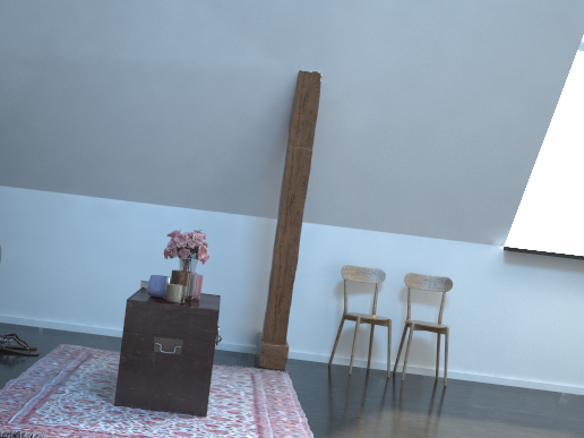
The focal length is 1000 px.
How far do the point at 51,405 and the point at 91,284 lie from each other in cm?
266

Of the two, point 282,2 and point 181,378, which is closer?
point 181,378

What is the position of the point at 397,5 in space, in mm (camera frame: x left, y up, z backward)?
(-606, 1236, -5916)

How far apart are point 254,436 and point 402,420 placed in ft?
3.79

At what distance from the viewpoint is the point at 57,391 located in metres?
4.61

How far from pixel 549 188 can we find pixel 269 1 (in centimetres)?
1825

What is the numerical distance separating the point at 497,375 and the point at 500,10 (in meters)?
2.57

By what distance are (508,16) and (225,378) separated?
8.68 feet

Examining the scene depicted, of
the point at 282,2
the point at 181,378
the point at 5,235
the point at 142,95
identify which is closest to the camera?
the point at 181,378

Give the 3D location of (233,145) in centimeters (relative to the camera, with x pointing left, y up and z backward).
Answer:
(38, 48, -659)

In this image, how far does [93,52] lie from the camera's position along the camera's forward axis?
6161 mm

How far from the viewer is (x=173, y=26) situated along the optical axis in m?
6.03

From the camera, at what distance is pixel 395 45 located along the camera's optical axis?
6.09m

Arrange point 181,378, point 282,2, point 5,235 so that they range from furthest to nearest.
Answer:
point 5,235, point 282,2, point 181,378

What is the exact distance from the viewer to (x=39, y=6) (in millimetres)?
5957

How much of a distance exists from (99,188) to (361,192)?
70.7 inches

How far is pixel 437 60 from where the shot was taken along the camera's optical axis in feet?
20.2

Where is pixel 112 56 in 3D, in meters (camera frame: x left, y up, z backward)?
(1.11, 1.01, -6.17)

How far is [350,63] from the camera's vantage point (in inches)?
243

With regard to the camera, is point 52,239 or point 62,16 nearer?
point 62,16

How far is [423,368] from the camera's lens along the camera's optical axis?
7047 mm

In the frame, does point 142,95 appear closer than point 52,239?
Yes

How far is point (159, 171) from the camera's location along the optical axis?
22.1 feet
